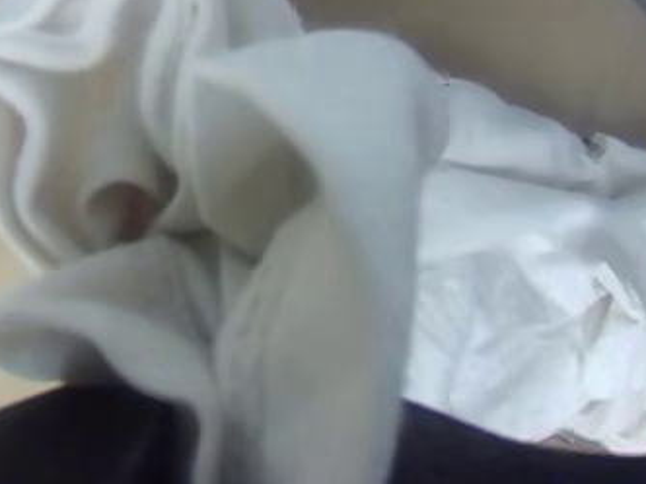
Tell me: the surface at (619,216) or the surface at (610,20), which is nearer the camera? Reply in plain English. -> The surface at (619,216) is closer.
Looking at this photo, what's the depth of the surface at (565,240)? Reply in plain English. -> Around 311 mm.
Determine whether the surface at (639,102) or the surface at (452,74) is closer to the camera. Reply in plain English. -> The closer one is the surface at (452,74).
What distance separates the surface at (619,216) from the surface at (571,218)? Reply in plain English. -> roughly 57 mm
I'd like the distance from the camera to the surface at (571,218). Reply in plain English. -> I'd estimate 312 mm.
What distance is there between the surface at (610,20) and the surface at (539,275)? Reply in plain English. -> Close to 270 mm.
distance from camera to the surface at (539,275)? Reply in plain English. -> 310 mm.
